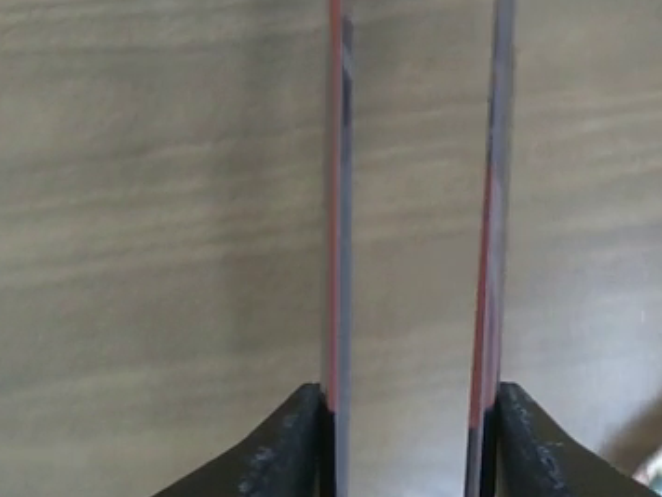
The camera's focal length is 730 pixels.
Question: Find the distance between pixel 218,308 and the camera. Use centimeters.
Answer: Estimated at 23.8 cm.

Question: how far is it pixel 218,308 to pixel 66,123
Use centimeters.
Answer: I get 7.4 cm.

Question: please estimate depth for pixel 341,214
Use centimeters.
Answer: Maybe 23.5 cm.

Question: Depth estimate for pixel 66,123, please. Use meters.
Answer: It's 0.241 m away.

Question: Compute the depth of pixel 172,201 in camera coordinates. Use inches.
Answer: 9.4 in from the camera.

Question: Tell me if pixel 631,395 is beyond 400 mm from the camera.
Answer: no

